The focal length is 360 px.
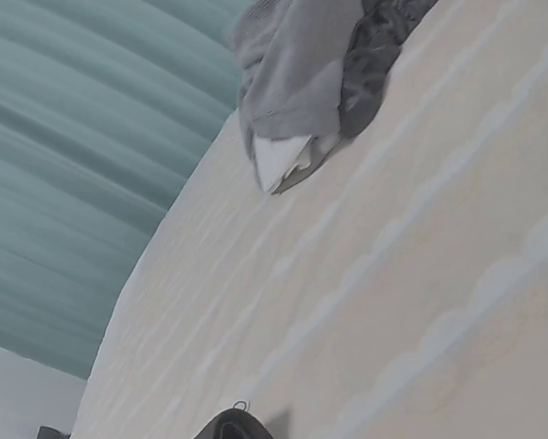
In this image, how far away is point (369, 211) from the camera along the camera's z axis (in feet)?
0.764

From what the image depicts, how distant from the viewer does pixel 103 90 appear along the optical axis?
151.6 cm

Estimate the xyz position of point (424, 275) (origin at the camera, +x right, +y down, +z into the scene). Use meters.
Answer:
(0.070, 0.023, 0.163)

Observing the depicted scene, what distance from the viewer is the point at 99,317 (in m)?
2.123

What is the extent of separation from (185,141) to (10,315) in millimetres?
1670

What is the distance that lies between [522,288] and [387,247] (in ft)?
0.281

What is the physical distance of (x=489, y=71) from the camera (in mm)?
207

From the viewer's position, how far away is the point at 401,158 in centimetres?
23.6

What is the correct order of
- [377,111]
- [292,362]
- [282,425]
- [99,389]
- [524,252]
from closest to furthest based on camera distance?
[524,252] → [282,425] → [292,362] → [377,111] → [99,389]

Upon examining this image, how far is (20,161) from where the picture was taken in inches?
63.34

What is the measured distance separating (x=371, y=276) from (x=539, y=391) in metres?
0.111

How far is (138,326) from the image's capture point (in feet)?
2.468

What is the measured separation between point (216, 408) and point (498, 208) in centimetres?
23.6

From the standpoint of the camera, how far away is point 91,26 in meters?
1.381

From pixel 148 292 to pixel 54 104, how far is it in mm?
1164

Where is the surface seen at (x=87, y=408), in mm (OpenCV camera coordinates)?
(-567, 526, 912)

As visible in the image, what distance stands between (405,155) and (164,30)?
1.478 m

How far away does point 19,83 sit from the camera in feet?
4.732

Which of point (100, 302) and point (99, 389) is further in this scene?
point (100, 302)

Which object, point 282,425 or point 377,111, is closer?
point 282,425

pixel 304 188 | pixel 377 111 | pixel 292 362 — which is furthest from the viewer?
pixel 304 188

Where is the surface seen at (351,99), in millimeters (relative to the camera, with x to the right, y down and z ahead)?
(62, -99, 304)

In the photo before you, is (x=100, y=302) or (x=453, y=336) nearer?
(x=453, y=336)
